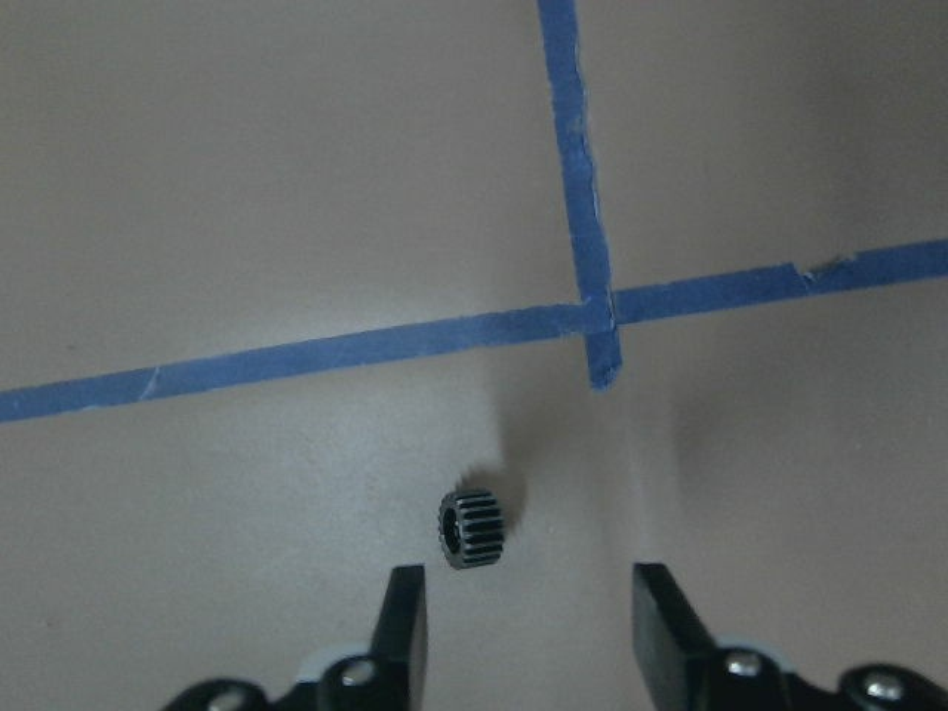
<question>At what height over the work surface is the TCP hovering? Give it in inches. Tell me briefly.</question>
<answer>The drop is 1.8 inches.</answer>
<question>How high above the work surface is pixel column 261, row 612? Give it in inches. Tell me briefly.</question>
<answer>Its height is 0.0 inches.</answer>
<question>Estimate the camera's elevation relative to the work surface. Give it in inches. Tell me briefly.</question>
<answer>The camera is at 7.8 inches.</answer>
